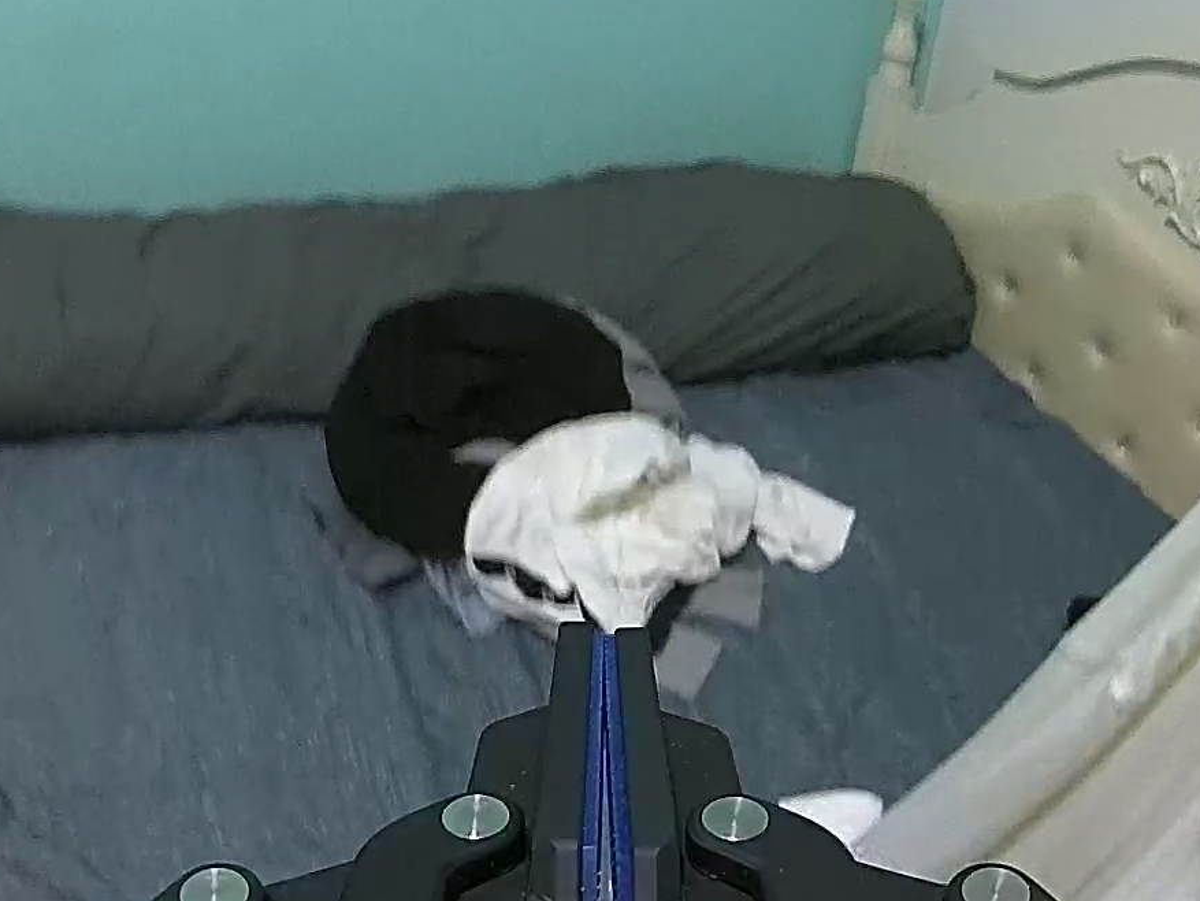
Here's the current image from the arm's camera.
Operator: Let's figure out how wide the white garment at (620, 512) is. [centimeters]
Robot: about 18.1 cm
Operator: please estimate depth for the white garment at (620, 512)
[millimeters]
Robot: about 800 mm
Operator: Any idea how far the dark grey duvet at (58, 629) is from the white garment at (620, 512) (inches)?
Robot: about 21.7 in
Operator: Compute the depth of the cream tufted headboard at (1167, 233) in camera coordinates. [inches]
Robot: about 33.7 in
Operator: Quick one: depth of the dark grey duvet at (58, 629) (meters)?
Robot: about 0.636 m
